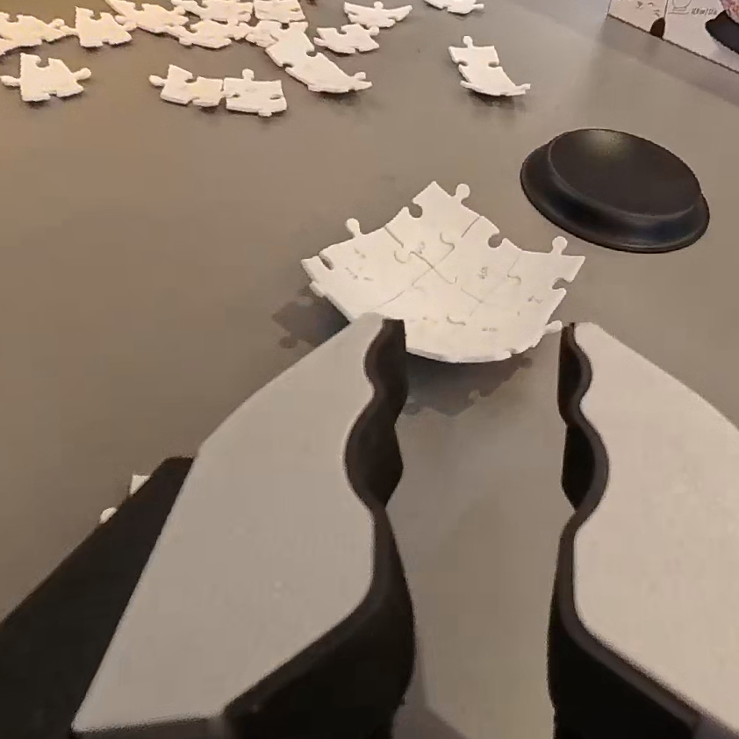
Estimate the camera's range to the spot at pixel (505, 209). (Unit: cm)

31.1

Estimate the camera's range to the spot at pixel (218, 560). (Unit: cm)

8.1

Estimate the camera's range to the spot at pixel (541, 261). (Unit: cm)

25.8

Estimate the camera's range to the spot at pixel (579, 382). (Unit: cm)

10.8

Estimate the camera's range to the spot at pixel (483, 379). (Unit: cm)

24.0

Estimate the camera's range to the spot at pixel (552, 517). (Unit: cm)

20.3

